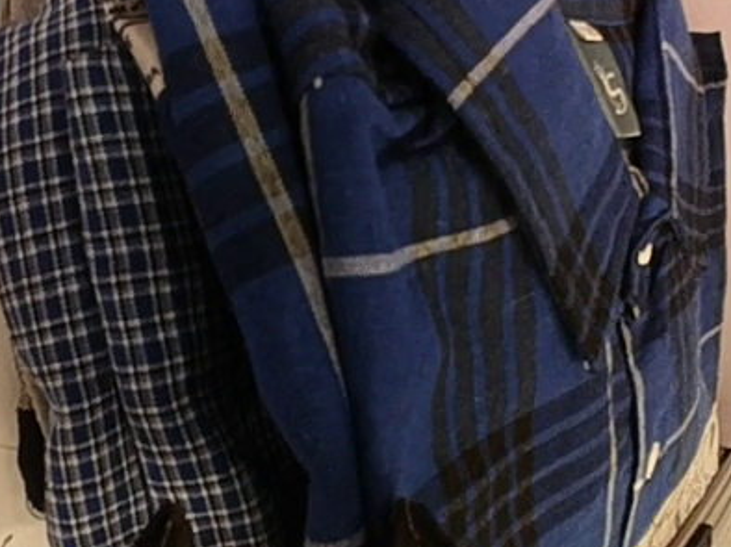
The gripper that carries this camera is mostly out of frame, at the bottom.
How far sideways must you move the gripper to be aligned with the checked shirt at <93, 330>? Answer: 0.040 metres left
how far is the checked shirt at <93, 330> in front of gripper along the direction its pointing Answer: 0.035 metres
